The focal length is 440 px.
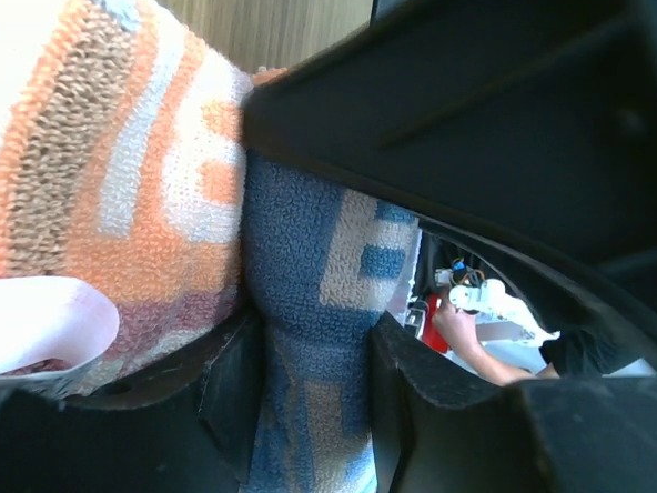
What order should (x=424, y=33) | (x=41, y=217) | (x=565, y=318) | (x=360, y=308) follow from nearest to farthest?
(x=41, y=217) < (x=424, y=33) < (x=360, y=308) < (x=565, y=318)

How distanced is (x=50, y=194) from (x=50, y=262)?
11mm

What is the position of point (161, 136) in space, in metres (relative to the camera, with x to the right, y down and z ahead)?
(-0.032, -0.021, 0.084)

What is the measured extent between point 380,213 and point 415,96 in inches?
1.20

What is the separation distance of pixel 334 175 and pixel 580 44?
52 millimetres

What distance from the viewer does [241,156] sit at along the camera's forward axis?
0.106 metres

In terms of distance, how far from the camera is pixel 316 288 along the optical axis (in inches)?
4.32

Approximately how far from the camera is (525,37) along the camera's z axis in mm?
83

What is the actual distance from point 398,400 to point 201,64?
0.075m

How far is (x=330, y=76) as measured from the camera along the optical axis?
0.095 meters

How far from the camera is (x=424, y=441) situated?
0.182 ft

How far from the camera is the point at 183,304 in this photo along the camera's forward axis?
100mm

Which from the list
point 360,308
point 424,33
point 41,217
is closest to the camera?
point 41,217

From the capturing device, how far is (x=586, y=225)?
0.265 ft

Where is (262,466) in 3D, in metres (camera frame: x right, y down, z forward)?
(-0.019, 0.062, 0.119)

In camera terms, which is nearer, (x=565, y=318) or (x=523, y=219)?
(x=523, y=219)

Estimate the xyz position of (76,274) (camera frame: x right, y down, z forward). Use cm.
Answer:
(-4.3, 0.5, 7.3)

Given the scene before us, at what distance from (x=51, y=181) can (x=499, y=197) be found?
0.258 ft

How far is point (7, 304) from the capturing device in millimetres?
62

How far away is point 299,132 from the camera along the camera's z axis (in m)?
0.097

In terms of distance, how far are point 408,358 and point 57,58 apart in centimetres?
8.1

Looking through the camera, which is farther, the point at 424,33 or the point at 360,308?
the point at 360,308
